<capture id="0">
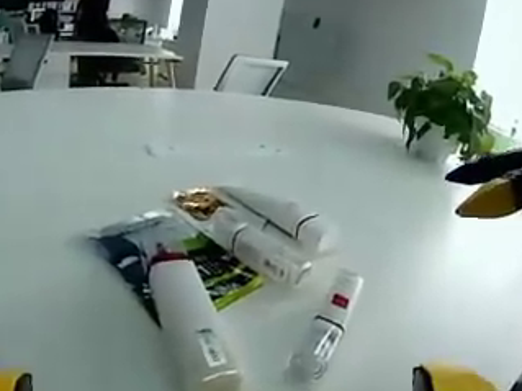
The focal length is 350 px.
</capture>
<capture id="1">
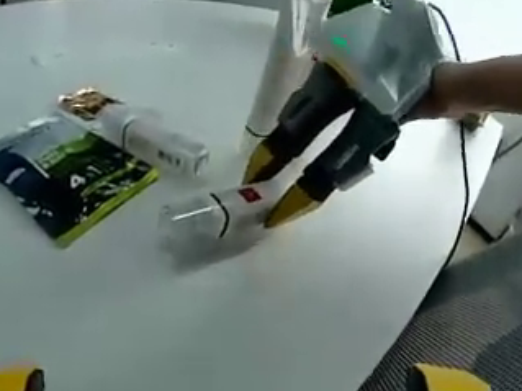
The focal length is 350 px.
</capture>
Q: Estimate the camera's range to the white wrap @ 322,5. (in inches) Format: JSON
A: {"result_in": 11.6}
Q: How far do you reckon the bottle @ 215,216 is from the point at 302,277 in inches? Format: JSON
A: {"result_in": 3.4}
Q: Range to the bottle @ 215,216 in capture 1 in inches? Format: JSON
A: {"result_in": 9.8}
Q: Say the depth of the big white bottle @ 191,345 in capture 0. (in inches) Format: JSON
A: {"result_in": 8.2}
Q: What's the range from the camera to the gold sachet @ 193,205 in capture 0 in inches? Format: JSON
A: {"result_in": 17.4}
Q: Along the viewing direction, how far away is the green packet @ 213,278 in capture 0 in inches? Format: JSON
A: {"result_in": 12.7}
